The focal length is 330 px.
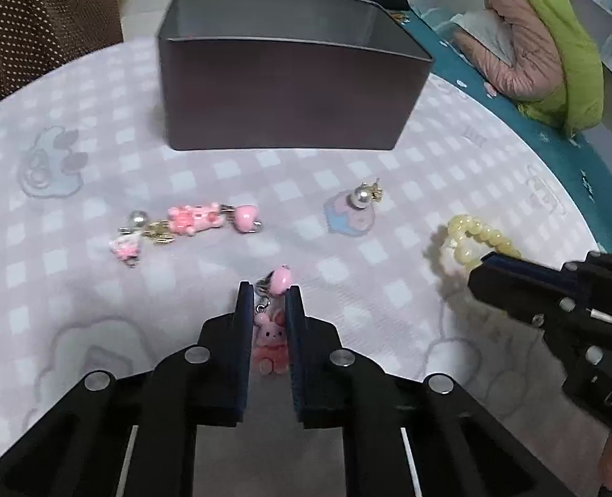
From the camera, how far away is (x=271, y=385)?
0.117m

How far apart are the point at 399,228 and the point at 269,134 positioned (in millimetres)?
87

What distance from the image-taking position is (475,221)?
0.589 ft

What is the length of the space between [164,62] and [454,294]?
17.9 cm

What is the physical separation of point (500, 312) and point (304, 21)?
227mm

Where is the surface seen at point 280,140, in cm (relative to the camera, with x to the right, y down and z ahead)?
(-1.4, -6.0, 17.4)

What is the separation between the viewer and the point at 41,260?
115 mm

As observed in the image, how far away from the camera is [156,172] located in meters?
0.154

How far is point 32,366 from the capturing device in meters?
0.093

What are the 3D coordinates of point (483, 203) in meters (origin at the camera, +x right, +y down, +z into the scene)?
(0.121, -0.027, 0.195)

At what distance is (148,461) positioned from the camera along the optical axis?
0.046m

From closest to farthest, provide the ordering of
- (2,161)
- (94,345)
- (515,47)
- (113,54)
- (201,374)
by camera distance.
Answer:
(201,374), (94,345), (2,161), (113,54), (515,47)

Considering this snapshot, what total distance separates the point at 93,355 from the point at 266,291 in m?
0.079

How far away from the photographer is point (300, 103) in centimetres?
15.2

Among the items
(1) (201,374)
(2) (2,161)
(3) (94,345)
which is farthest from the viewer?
(2) (2,161)

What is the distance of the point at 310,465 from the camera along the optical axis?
0.342 ft

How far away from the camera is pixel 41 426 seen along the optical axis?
45 millimetres

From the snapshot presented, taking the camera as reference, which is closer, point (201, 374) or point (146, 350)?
point (201, 374)

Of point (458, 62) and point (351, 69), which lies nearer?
point (351, 69)

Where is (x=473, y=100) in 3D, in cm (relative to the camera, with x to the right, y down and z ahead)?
(17.4, -14.2, 27.1)

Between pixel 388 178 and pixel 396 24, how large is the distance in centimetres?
10.4

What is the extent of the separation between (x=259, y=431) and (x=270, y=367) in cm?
2.6
